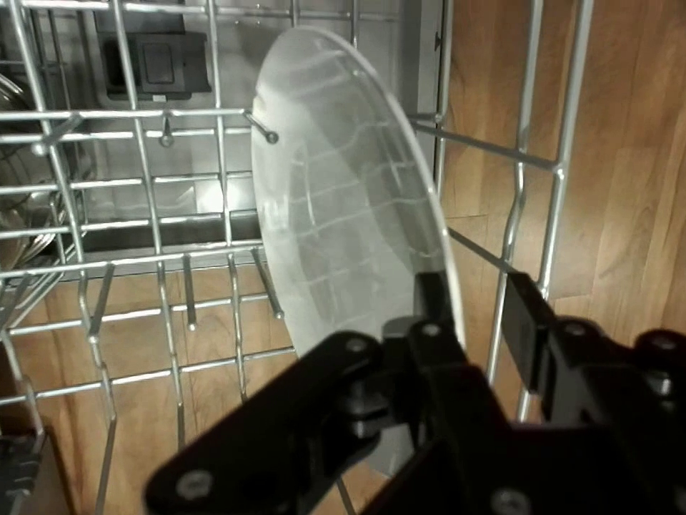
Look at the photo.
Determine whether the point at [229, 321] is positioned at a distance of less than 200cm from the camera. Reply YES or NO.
YES
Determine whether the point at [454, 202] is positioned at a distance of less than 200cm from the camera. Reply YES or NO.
YES
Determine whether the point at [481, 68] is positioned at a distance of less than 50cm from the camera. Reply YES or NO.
NO
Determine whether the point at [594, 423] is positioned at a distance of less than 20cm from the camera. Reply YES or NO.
YES
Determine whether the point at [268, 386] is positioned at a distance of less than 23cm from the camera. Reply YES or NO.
YES
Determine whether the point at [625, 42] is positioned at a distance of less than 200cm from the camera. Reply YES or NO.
YES
